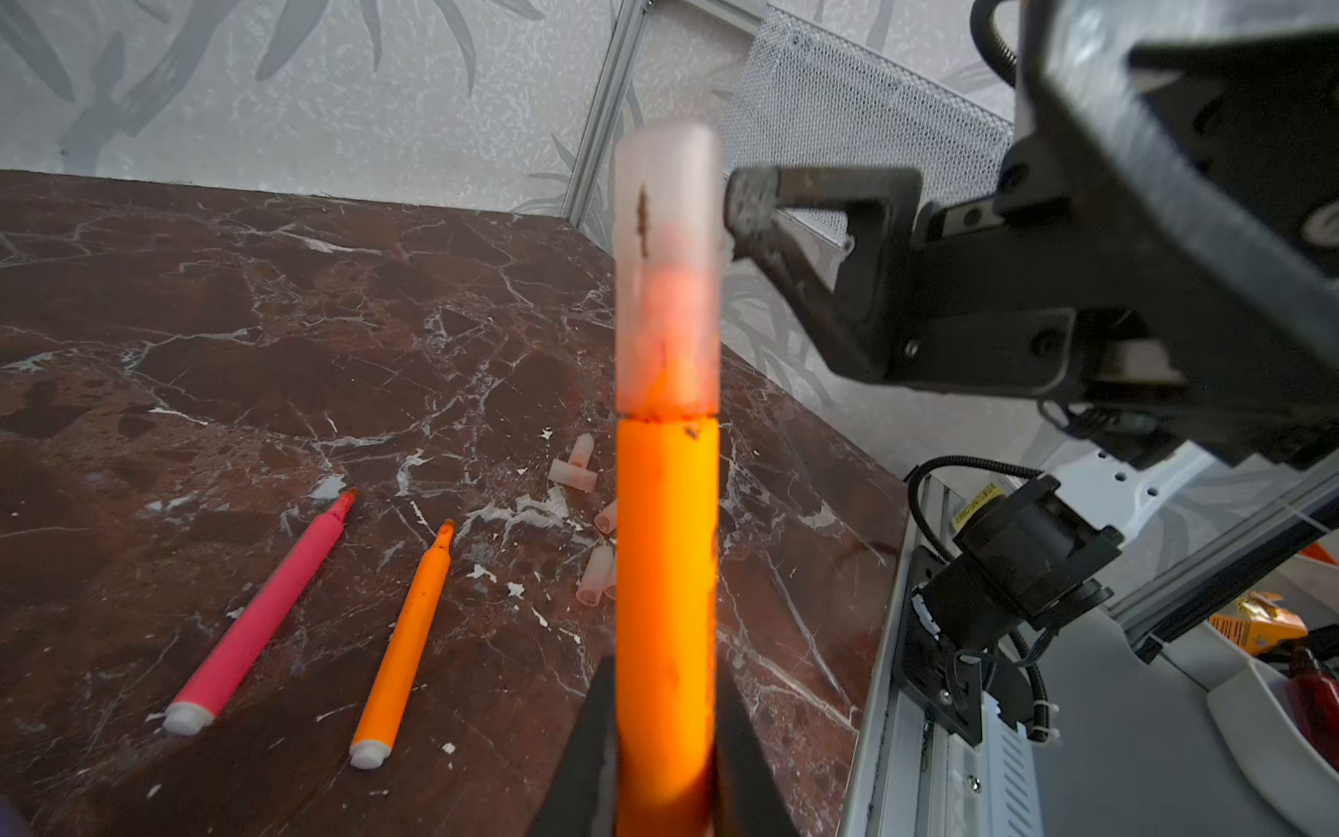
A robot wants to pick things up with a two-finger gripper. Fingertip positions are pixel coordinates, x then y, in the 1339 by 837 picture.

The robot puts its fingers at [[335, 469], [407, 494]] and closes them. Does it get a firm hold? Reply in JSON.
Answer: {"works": false, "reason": "misses"}

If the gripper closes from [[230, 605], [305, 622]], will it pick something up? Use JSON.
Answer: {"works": true}

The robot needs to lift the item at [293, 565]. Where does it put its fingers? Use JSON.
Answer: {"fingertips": [[245, 580], [325, 600]]}

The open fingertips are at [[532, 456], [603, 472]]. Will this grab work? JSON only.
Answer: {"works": true}

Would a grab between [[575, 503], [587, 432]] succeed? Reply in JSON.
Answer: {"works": true}

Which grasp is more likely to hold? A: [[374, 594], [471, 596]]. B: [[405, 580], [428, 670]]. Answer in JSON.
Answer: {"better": "A", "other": "slips"}

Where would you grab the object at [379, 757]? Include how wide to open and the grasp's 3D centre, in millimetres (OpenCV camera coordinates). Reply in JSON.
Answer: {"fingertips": [[375, 618], [452, 630]], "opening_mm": 37, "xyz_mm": [-131, 100, 243]}

